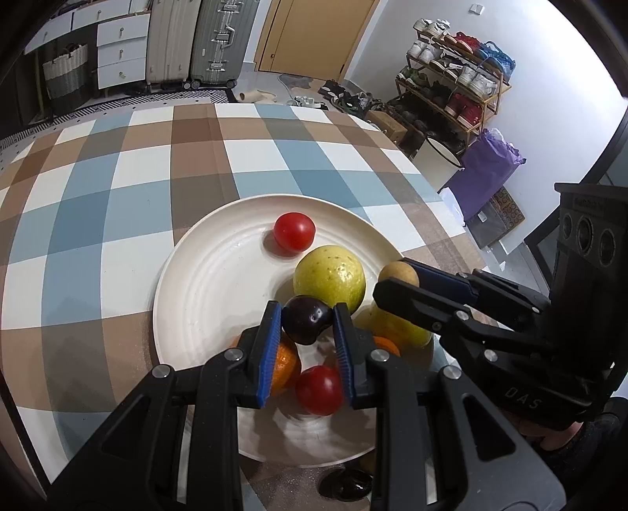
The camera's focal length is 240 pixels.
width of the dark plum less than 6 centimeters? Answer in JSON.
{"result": true}
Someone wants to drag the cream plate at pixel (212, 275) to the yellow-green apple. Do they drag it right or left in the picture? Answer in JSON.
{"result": "right"}
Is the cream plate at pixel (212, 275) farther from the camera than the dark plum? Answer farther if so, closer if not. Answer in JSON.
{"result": "farther"}
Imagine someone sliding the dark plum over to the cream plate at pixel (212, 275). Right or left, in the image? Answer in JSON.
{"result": "left"}
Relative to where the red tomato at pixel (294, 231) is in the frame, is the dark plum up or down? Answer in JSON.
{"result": "down"}
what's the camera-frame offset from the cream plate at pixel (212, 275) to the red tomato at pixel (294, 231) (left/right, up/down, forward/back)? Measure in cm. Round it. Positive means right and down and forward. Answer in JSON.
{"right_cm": 7, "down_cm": -4, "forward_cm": 2}
